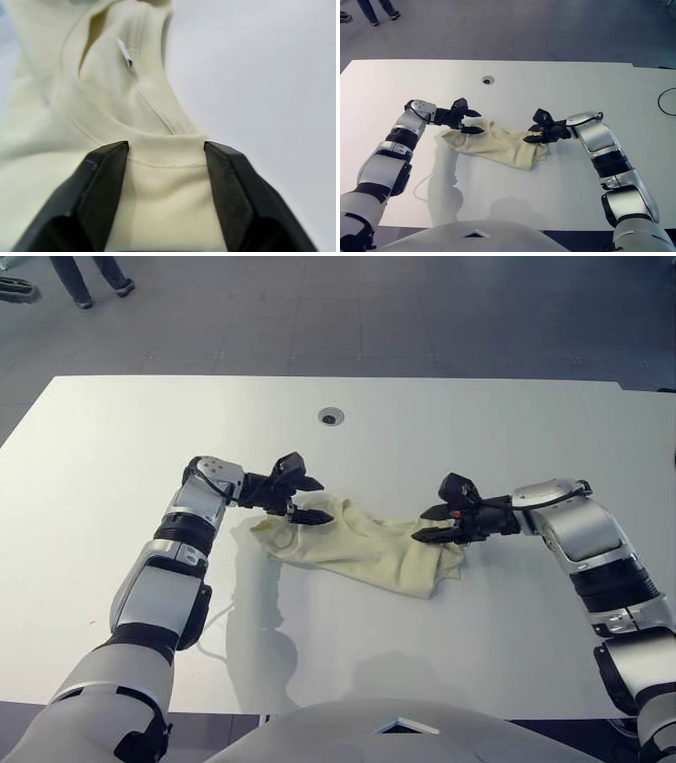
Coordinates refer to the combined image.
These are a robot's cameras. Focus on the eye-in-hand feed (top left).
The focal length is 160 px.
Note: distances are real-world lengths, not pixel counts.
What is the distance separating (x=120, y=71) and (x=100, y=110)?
0.034 metres

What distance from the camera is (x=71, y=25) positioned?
138 millimetres

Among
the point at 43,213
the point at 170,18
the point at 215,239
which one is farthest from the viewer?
the point at 170,18

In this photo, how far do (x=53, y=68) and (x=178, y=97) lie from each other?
0.103m

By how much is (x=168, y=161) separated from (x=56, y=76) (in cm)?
10.9

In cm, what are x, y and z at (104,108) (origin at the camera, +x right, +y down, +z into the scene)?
(-4.3, -1.8, 11.0)

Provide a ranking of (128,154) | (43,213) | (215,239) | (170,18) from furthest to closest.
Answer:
(170,18), (128,154), (215,239), (43,213)

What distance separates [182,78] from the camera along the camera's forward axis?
11.8 centimetres

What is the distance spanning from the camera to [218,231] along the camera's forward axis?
3.04 inches

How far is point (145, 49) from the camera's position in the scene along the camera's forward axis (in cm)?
12.5

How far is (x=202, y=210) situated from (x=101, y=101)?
0.310ft

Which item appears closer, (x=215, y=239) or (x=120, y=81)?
(x=215, y=239)

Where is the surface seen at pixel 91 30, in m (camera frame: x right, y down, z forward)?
(-0.064, -0.088, 0.134)

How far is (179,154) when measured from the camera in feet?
0.321

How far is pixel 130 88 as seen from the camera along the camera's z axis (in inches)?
4.50

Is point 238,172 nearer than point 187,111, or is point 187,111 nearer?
point 238,172

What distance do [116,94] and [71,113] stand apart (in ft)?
0.108

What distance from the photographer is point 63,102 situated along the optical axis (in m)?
0.112

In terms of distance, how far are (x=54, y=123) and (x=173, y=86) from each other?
0.085 m

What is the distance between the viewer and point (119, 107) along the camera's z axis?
0.110 meters

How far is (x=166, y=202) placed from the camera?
0.292 feet

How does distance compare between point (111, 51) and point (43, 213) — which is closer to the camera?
point (43, 213)

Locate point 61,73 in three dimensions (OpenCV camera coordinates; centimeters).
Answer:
(-8.2, -4.7, 12.3)
